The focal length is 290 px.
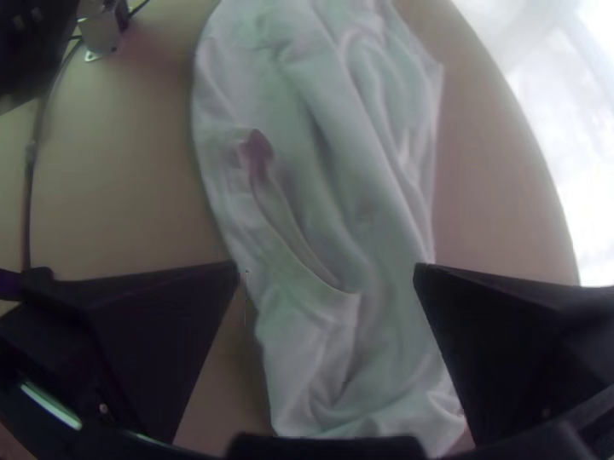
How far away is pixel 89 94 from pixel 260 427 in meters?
0.41

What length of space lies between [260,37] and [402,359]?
0.39 metres

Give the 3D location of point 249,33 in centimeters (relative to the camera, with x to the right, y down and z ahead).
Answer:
(-8.1, -25.2, 31.4)

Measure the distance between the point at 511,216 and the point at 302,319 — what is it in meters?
0.31

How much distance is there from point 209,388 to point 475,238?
0.33 meters

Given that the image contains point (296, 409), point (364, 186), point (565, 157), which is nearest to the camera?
point (296, 409)

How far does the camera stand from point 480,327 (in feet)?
0.21

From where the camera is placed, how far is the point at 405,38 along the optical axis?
33.2cm

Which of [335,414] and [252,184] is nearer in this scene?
[335,414]

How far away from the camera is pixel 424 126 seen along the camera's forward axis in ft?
0.99

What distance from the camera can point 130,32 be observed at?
0.29 metres

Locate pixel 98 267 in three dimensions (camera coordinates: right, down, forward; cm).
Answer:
(-20.1, 4.2, 22.9)

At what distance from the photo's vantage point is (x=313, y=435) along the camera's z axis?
0.716 ft

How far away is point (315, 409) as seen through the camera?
23.1 centimetres

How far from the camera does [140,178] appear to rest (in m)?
0.26

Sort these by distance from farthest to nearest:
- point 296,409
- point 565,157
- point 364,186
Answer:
1. point 565,157
2. point 364,186
3. point 296,409

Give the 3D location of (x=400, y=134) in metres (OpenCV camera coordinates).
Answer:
(0.100, -0.102, 0.292)

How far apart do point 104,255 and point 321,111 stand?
263 millimetres

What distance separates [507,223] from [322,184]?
26.0 centimetres

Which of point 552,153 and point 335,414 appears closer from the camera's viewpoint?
point 335,414

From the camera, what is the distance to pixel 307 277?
0.27m

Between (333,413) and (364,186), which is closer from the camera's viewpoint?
(333,413)

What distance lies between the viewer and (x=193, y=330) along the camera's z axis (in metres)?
0.08
